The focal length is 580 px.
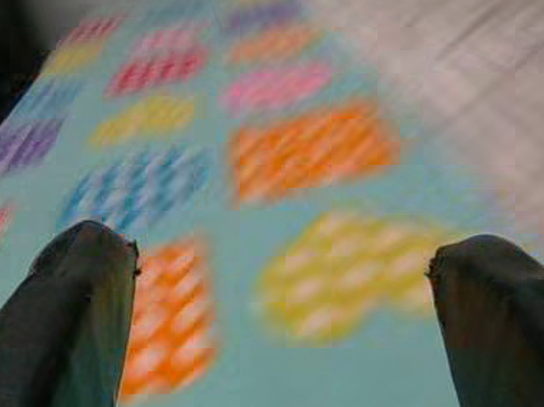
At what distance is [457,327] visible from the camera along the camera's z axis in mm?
95

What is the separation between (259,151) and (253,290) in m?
0.18

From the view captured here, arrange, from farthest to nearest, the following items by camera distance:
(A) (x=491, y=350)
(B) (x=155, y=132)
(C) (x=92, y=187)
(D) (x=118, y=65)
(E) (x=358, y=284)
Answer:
(D) (x=118, y=65) → (B) (x=155, y=132) → (C) (x=92, y=187) → (E) (x=358, y=284) → (A) (x=491, y=350)

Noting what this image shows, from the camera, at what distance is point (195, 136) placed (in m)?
0.54

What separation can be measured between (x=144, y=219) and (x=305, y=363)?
19.8 centimetres

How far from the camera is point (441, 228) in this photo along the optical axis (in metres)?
0.35

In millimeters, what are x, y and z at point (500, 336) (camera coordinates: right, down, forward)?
(30, 17, 78)

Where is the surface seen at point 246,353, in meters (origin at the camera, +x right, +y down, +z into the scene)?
(-0.013, 0.076, 0.291)

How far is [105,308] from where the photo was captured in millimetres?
79

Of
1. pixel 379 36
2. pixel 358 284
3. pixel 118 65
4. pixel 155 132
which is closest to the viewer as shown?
pixel 358 284

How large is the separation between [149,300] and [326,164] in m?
0.17

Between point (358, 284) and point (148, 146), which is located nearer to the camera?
point (358, 284)

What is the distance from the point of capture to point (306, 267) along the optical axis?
0.34 metres

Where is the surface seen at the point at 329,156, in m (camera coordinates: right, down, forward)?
(0.043, -0.035, 0.453)

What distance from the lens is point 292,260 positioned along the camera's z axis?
1.149 feet

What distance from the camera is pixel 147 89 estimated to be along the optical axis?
0.69 meters

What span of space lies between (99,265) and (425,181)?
0.34 m

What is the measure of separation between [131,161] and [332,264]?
0.840 ft

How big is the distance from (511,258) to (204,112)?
0.52 metres

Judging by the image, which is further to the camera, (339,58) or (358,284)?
(339,58)

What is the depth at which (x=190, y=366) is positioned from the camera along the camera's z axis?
0.955 ft

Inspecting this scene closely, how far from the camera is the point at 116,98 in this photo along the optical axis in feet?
2.26

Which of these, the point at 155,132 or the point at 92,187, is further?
the point at 155,132
